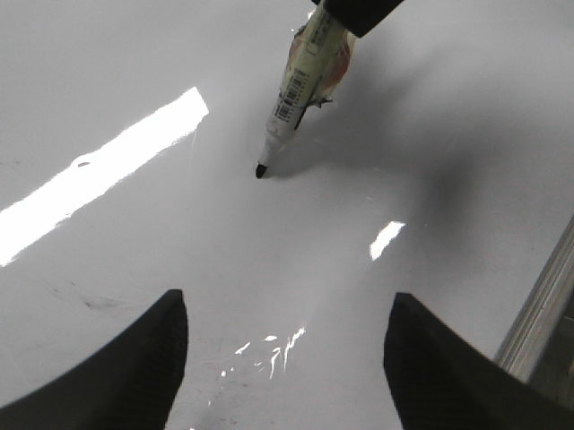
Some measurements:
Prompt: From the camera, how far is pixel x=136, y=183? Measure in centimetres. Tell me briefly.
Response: Somewhere near 20.2cm.

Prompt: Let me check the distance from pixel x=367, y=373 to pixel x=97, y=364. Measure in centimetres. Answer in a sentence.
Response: It comes to 14.6cm.

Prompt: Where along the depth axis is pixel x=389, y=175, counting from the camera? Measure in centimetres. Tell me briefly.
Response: Close to 24.6cm.

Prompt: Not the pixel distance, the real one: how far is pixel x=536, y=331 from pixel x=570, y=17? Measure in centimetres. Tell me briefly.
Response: Around 28.9cm.

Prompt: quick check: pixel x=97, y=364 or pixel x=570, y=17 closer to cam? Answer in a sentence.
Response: Pixel x=97, y=364 is closer to the camera.

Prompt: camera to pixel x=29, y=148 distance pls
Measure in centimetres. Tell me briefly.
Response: 19.7cm, roughly.

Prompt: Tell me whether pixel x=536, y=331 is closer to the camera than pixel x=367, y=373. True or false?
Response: False.

